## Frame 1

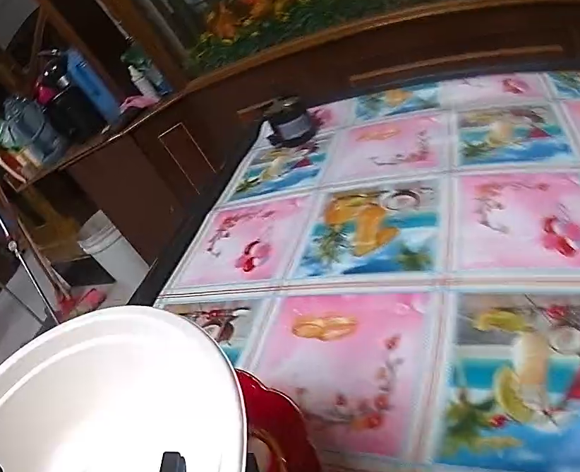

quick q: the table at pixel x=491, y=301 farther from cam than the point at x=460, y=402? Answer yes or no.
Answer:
Yes
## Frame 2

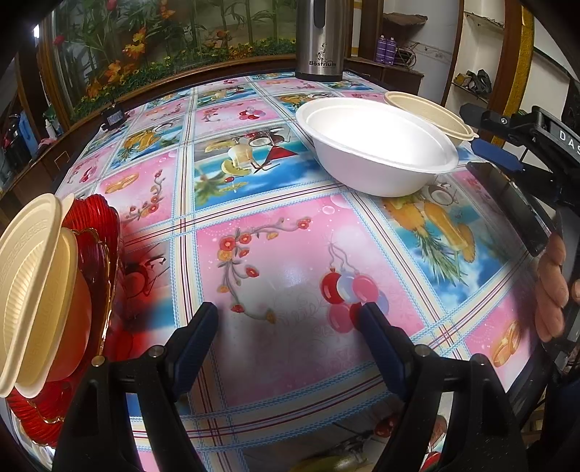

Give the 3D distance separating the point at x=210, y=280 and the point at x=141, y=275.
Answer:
5.9cm
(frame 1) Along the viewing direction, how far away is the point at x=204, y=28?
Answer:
136.8cm
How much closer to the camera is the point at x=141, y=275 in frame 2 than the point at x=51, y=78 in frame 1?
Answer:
146.2cm
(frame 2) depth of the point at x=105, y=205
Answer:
12.0cm
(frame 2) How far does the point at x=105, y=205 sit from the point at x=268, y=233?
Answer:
12.8cm
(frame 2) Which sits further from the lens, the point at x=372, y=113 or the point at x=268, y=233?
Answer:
The point at x=372, y=113
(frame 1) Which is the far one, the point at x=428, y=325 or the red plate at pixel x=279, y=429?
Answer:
The point at x=428, y=325
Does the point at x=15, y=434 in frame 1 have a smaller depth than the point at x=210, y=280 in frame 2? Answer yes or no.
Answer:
No
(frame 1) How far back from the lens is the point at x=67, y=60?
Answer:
147.6cm
